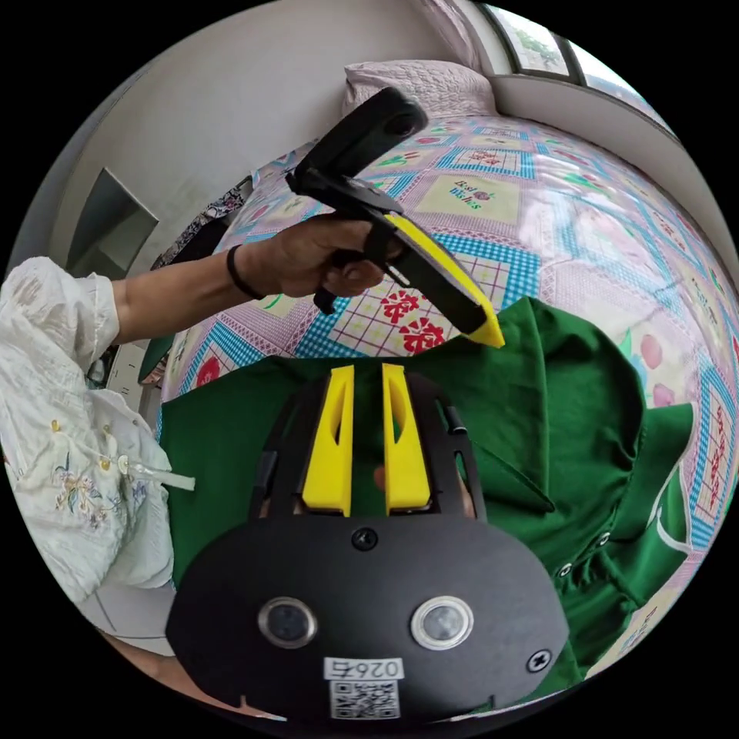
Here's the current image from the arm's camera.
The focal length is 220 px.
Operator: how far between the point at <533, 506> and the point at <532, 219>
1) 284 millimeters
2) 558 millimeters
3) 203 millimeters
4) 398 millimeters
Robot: 4
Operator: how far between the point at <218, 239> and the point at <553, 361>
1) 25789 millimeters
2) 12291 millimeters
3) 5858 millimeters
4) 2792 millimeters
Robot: 4
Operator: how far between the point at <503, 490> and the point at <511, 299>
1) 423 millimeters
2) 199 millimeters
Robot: 2
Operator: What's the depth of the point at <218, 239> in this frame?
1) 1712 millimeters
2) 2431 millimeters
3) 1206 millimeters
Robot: 1
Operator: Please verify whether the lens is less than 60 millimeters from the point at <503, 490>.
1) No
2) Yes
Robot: 1
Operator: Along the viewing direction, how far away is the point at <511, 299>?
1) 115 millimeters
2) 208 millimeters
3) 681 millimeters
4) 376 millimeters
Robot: 2
